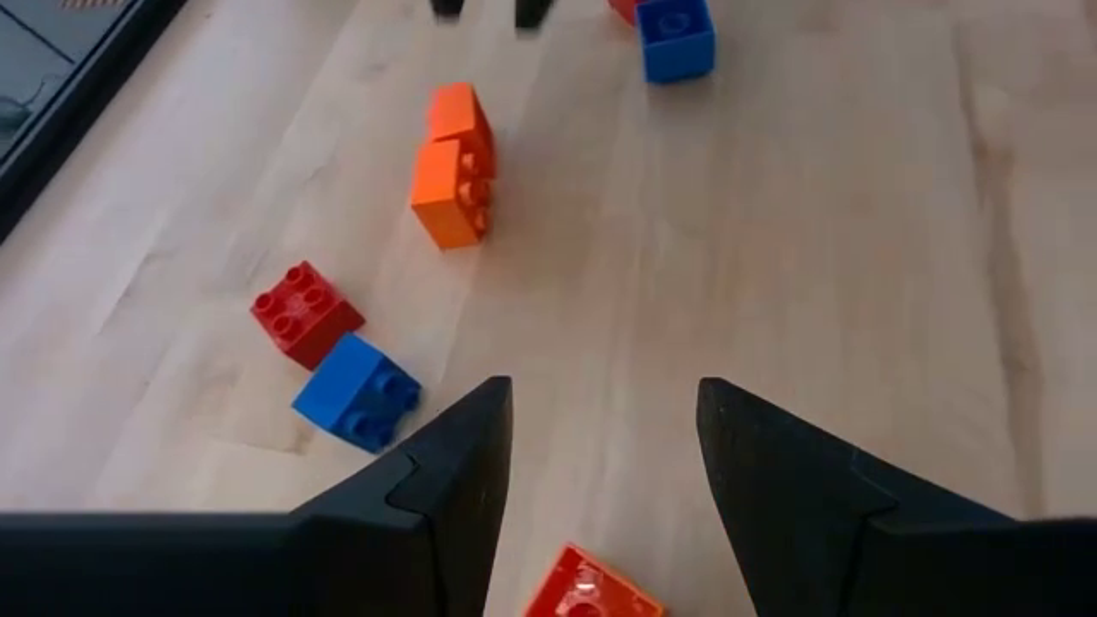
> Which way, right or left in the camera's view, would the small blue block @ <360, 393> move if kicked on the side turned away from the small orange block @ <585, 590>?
right
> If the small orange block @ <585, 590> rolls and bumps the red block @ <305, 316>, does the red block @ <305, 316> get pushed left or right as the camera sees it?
left
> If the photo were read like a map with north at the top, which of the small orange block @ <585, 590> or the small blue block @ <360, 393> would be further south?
the small orange block
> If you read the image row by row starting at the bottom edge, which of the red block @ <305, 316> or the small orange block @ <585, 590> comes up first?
the small orange block
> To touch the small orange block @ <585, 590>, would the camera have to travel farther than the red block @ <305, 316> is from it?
no
